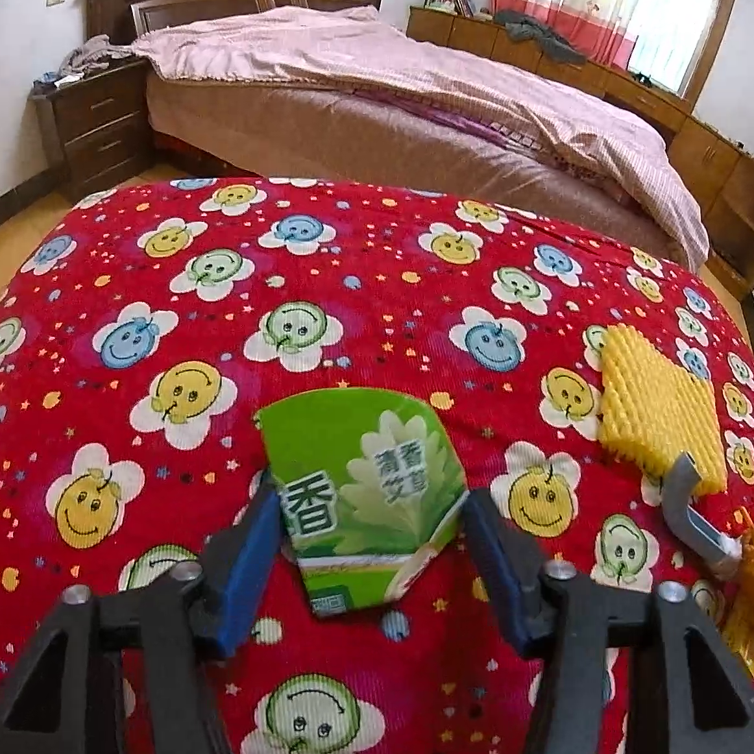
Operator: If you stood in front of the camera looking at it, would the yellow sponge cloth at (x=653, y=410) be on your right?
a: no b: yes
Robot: a
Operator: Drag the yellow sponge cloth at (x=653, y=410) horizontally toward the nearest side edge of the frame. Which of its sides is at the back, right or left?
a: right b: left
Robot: b
